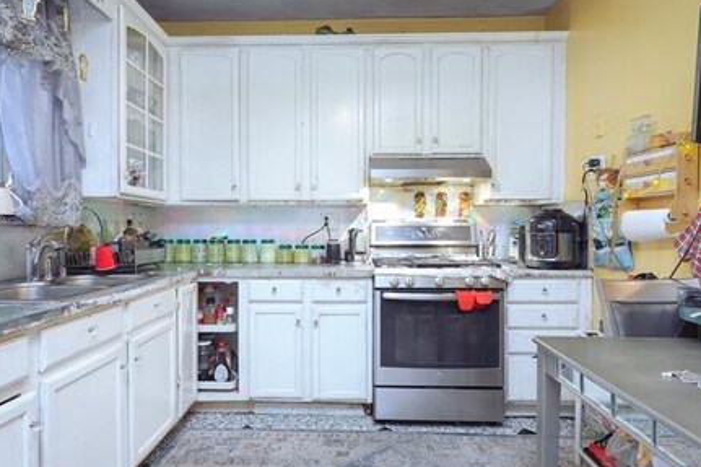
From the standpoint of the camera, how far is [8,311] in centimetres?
126

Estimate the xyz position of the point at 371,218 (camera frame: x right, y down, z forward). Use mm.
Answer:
(160, -117, 3368)

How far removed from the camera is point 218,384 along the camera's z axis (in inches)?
108

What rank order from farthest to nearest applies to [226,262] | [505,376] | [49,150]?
1. [226,262]
2. [505,376]
3. [49,150]

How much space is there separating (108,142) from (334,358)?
1.90m

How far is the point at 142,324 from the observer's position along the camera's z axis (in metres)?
2.00

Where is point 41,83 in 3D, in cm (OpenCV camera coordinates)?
(-156, -75, 205)

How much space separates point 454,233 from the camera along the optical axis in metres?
3.30

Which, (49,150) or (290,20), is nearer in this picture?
(49,150)

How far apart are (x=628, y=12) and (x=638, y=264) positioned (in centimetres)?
144

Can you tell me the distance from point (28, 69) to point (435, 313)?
8.41 feet

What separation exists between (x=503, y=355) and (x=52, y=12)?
319 cm

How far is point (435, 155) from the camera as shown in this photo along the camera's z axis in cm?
317

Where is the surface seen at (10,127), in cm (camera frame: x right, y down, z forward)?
(-156, -48, 185)

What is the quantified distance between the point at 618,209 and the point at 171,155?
9.87 ft

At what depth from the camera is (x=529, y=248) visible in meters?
2.93

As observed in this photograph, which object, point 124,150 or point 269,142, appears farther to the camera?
point 269,142

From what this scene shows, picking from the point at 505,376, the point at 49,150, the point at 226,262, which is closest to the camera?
the point at 49,150

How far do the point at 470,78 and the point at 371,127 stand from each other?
2.67 ft

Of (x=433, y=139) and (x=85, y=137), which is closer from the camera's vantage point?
(x=85, y=137)

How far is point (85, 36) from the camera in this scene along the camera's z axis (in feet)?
7.64

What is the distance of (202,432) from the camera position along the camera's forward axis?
2519mm

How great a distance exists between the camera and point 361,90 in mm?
3137
